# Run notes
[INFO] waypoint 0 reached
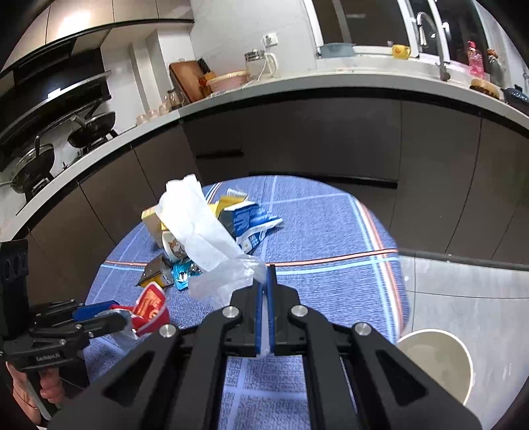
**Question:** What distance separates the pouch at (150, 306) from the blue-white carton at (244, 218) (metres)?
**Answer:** approximately 0.163 m

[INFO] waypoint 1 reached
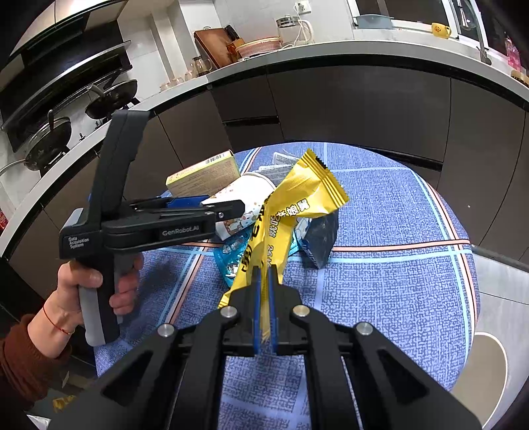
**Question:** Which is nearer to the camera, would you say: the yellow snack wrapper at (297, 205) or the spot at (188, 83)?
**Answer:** the yellow snack wrapper at (297, 205)

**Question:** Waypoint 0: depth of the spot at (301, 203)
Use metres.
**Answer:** approximately 0.366 m

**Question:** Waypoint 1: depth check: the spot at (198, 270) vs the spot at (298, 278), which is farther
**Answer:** the spot at (198, 270)

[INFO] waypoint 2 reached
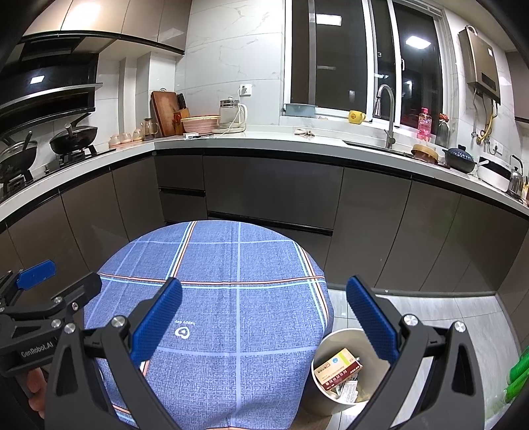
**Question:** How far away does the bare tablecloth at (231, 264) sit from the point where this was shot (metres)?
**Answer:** approximately 0.463 m

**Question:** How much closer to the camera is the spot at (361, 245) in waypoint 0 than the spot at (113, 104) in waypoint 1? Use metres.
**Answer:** 0.429 m

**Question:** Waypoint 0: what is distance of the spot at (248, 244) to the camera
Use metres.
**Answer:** approximately 0.283 m

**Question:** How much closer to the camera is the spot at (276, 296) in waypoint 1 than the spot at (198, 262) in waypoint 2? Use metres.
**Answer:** 0.371 m

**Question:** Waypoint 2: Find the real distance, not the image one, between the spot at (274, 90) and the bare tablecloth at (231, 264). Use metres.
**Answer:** approximately 1.274 m

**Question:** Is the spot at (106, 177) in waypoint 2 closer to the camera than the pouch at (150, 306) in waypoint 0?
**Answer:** no

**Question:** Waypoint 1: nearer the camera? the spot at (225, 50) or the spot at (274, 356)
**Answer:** the spot at (274, 356)

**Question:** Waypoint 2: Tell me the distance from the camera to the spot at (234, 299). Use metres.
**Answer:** approximately 0.370 m

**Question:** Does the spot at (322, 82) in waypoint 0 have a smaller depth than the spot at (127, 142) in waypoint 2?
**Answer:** yes

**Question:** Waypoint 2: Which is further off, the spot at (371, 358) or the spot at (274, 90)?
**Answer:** the spot at (274, 90)

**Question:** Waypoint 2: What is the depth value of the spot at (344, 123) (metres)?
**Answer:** approximately 1.204 m

